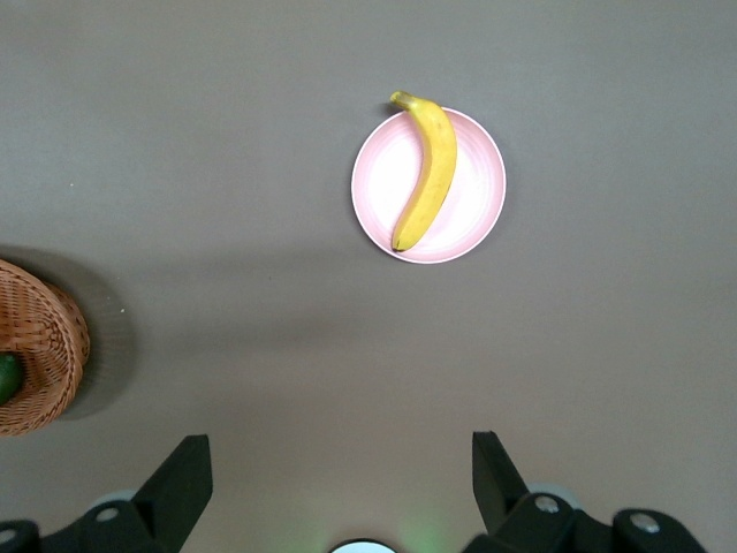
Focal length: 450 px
which direction should the robot hand go, and how much, to face the banana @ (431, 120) straight on
1. right: 3 inches, up: 8 inches
2. right: 3 inches, down: 8 inches
3. left: 3 inches, up: 8 inches
4. left: 3 inches, down: 8 inches
1. right: 3 inches, up: 8 inches
How far in front of the end effector tip, along its axis, is the banana?
1. 8 inches
2. 4 inches
3. 15 inches
4. 29 inches
3. 15 inches
